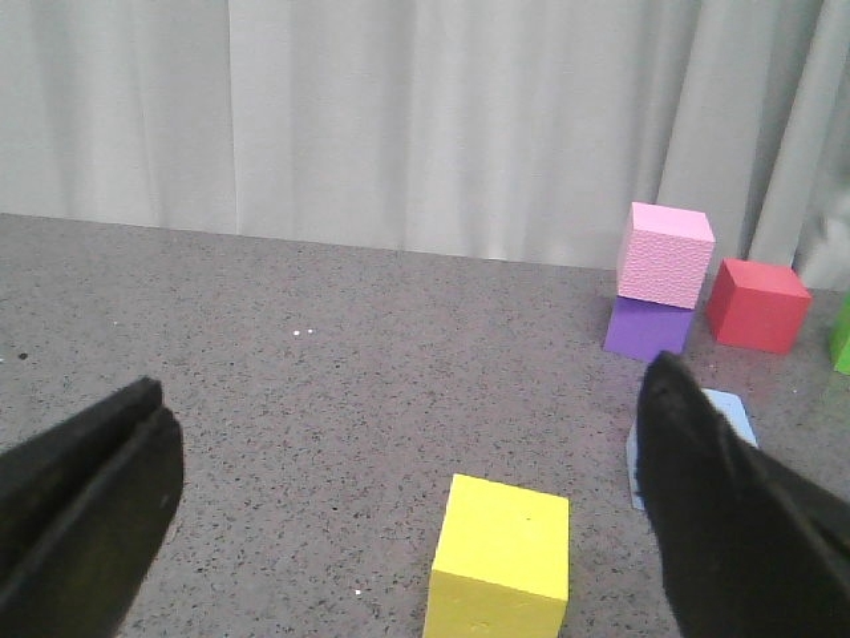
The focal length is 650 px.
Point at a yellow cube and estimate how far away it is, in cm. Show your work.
Position in the image: (501, 556)
Opposite edges: (435, 555), (569, 571)
Size in the image = sqrt((569 - 435)**2 + (571 - 555)**2) = 135 px
True size ~ 6.0 cm
Depth = focal length * true size / size in the image = 650 * 6.0 / 135 = 28.9 cm
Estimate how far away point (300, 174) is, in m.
0.678
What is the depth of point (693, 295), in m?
0.517
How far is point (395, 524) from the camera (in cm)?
38.4
